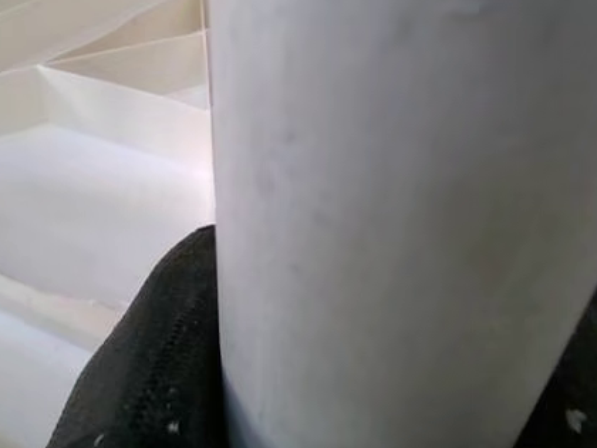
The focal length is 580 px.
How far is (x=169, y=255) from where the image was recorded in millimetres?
79

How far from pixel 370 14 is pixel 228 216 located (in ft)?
0.075

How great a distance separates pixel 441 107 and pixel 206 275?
3.5 centimetres

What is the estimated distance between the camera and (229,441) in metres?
0.068

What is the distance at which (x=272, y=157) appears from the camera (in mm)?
53

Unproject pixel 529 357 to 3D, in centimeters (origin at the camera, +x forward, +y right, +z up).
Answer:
(5.7, 2.2, -1.3)

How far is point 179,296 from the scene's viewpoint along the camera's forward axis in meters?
0.068

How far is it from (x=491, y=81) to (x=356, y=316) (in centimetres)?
2.4

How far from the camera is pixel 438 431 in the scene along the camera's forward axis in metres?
0.057

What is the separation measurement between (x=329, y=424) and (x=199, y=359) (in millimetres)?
16

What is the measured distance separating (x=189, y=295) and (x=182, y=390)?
0.45 inches

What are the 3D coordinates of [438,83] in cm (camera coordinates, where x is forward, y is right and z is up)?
(5.0, 1.2, 1.2)

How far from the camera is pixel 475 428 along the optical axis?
59 mm

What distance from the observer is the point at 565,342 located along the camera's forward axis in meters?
0.060

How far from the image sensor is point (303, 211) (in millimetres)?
52

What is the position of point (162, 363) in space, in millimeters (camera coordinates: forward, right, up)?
(62, -14, -14)

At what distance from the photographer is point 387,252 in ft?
0.170
